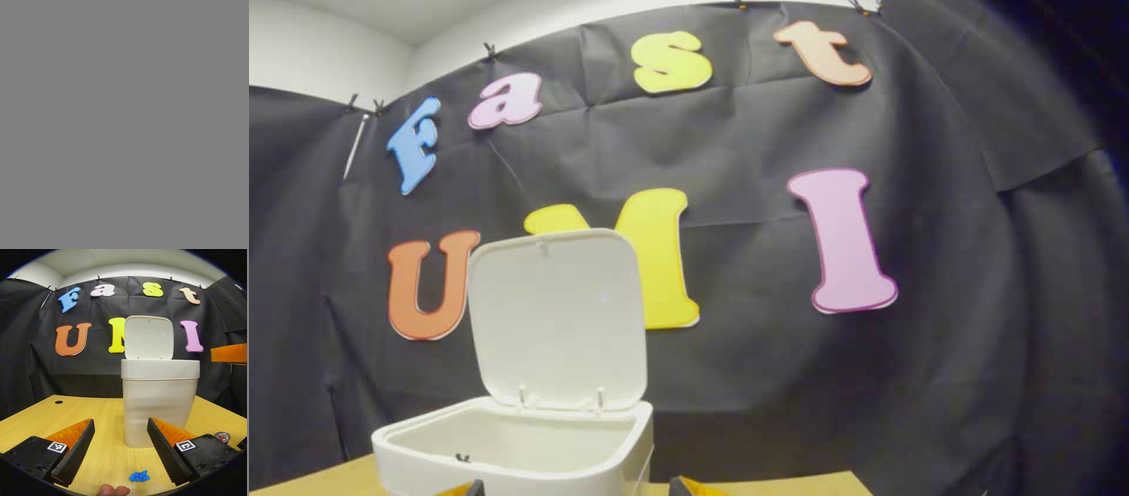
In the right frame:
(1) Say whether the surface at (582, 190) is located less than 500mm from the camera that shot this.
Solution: No
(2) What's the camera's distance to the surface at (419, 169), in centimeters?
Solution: 89.9cm
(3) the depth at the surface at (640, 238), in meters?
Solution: 0.743m
